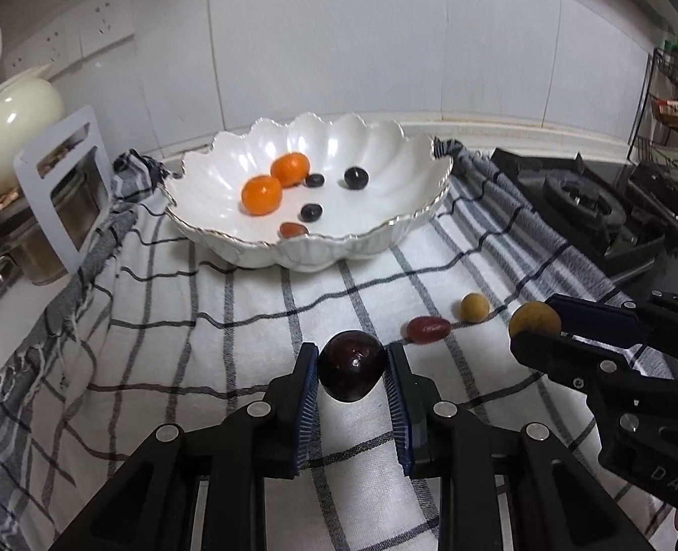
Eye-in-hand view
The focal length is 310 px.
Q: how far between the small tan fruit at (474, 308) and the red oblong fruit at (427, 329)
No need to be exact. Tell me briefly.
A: Straight line: 4cm.
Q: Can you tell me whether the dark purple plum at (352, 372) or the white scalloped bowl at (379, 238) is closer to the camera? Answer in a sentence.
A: The nearer one is the dark purple plum.
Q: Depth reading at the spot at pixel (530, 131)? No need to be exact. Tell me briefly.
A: Looks like 47cm.
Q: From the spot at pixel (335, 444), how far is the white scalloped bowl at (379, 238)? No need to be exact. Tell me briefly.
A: Straight line: 14cm.
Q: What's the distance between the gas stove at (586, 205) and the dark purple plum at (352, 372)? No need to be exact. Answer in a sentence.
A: The distance is about 35cm.
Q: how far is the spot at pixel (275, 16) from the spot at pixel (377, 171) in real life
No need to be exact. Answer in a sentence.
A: It comes to 25cm.
